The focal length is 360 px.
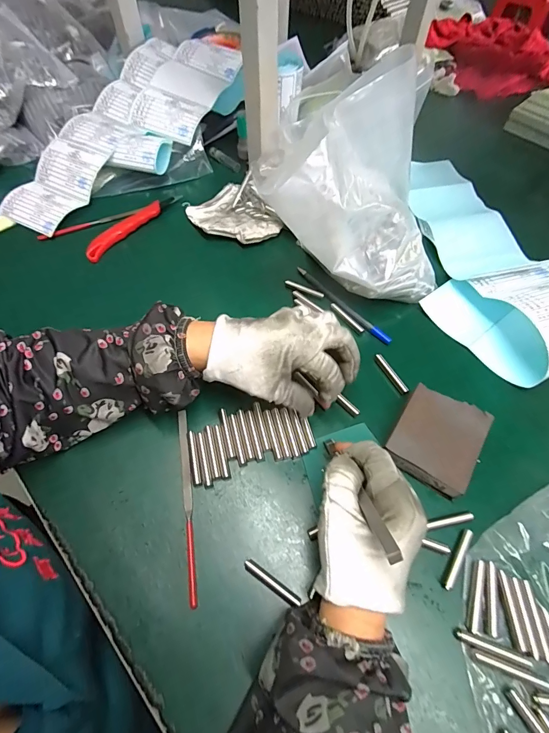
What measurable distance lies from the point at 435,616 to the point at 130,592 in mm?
225

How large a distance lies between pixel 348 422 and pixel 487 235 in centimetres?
32.0

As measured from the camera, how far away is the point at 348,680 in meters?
0.193

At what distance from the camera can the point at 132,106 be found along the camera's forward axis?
20.76 inches

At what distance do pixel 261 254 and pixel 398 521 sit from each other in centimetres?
35.5

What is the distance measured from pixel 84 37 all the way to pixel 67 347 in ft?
2.252

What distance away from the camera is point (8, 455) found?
0.287m

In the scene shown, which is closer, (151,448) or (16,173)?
(151,448)

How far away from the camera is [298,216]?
0.297 m

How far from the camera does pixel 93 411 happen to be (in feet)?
0.976

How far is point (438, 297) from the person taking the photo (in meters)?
0.415

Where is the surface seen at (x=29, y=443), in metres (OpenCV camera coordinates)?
(-0.194, 0.061, 0.287)

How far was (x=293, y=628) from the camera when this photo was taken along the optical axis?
0.220 metres

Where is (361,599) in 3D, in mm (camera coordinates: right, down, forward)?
(52, 139, 216)

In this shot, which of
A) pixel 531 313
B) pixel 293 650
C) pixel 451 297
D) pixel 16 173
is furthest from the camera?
pixel 16 173

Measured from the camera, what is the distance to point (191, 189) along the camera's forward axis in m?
0.550

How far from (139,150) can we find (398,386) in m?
0.450

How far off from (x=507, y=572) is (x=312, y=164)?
1.140 ft

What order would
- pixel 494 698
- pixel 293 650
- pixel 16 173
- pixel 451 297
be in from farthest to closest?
pixel 16 173
pixel 451 297
pixel 494 698
pixel 293 650

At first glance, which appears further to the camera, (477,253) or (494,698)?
(477,253)

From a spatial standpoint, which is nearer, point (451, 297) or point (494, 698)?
point (494, 698)

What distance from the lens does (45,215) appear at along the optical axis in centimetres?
46.9

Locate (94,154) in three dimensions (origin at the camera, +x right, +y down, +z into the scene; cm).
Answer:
(-24.2, -28.5, 49.0)
